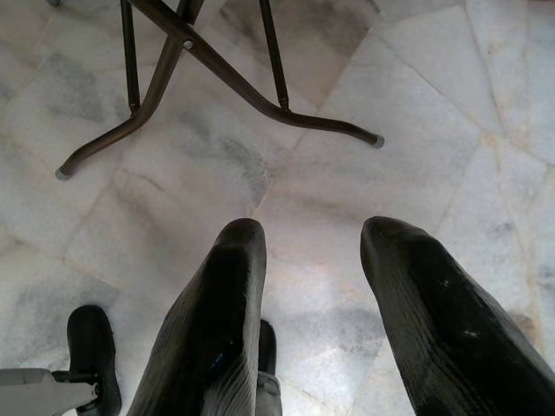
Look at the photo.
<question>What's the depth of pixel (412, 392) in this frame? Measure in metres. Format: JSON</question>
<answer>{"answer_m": 0.073}</answer>
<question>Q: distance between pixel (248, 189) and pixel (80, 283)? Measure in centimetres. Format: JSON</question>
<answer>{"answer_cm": 35.6}</answer>
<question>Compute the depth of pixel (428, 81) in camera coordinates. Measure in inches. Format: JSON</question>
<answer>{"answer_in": 31.4}</answer>
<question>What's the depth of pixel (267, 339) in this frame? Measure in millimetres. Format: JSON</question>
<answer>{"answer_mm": 629}</answer>
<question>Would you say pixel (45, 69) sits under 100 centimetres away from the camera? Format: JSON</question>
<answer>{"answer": true}</answer>
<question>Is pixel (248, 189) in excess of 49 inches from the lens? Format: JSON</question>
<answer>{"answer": false}</answer>
